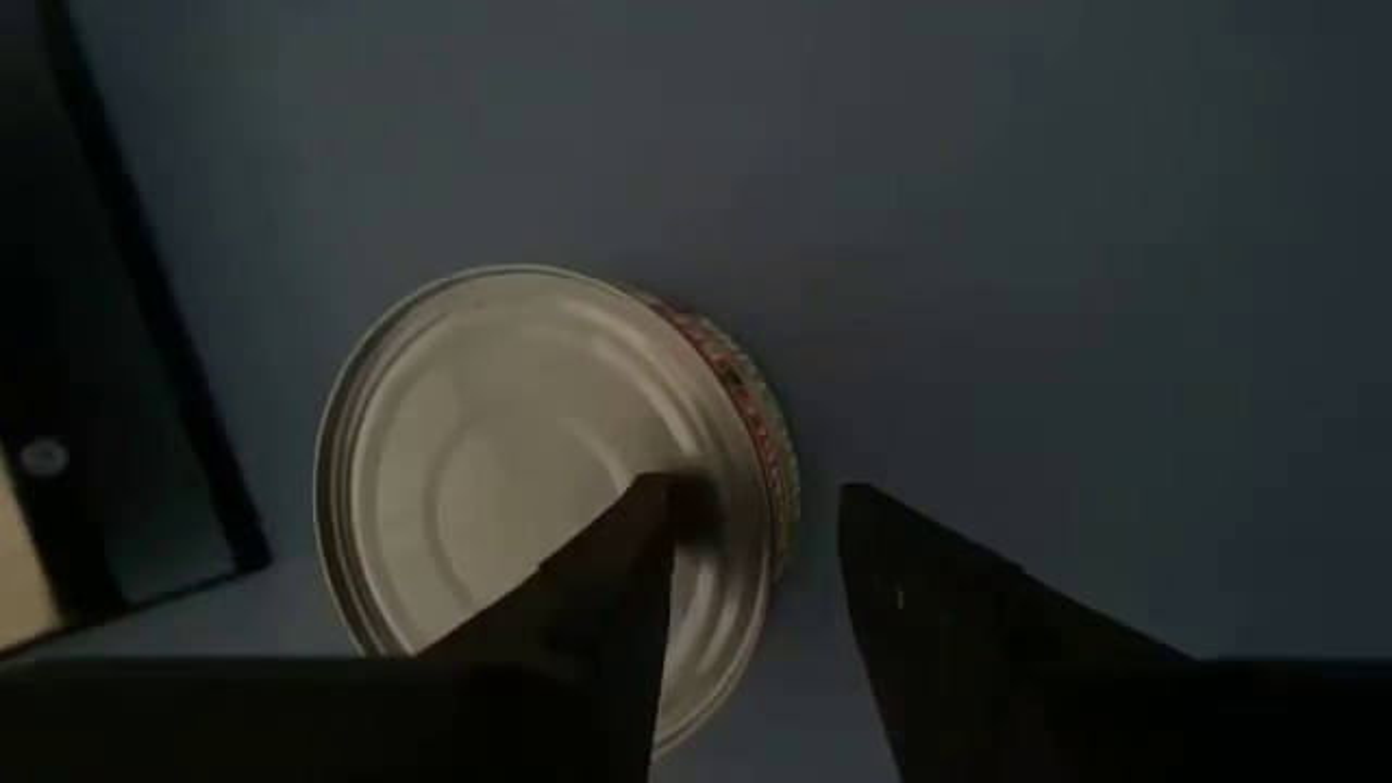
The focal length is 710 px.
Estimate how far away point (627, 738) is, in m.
0.08
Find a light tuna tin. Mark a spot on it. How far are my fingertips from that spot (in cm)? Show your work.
Where the fingertips would meet: pixel (766, 521), depth ≈ 11.0 cm
Light tuna tin: pixel (555, 468), depth ≈ 11.8 cm
Forward = object depth − fingertip depth = 11.8 − 11.0 = 0.8 cm
Right of the fingertips ≈ -3.4 cm
Down from the fingertips ≈ -0.7 cm
Straight-line distance = √(forward² + right² + down²) = √(0.8² + (-3.4)² + (-0.7)²) = 3.6 cm
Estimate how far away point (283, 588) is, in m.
0.18
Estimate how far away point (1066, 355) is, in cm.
11.6
